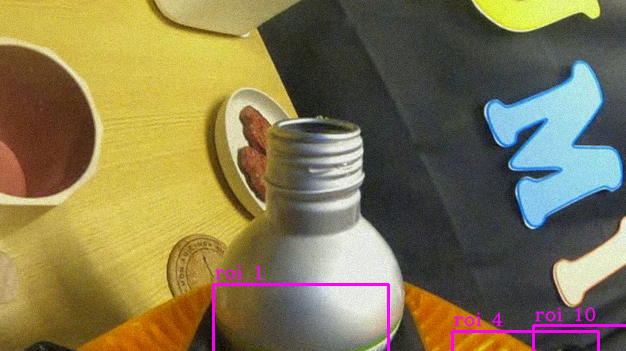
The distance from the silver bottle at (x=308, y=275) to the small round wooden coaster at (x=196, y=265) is 19.4 cm.
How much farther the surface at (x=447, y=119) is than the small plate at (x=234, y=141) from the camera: 30.7 cm.
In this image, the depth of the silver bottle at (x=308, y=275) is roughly 9.7 cm.
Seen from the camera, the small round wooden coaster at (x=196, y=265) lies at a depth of 26.3 cm.
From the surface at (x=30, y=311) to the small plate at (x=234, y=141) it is 27.4 cm.
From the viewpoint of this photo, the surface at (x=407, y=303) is 12.5 cm away.
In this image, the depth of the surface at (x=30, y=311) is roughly 14.0 cm.
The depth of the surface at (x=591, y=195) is 64.2 cm.
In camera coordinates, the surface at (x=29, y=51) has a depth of 11.3 cm.
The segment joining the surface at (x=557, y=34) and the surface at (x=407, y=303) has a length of 75.1 cm.
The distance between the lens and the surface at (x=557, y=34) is 57.6 cm.
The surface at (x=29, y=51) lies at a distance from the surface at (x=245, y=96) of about 33.2 cm.
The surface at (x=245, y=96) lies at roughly 43.8 cm from the camera.
